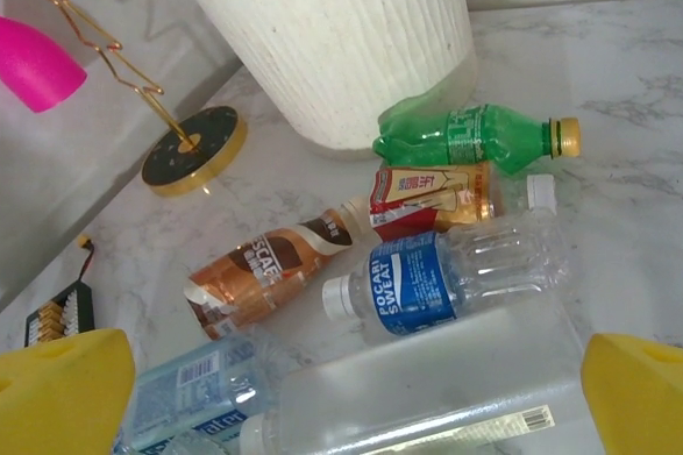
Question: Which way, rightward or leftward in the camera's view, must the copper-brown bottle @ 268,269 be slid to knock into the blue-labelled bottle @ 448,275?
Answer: rightward

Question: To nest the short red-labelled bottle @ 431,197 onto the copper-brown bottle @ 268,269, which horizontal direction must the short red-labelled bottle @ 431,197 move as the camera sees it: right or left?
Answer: left

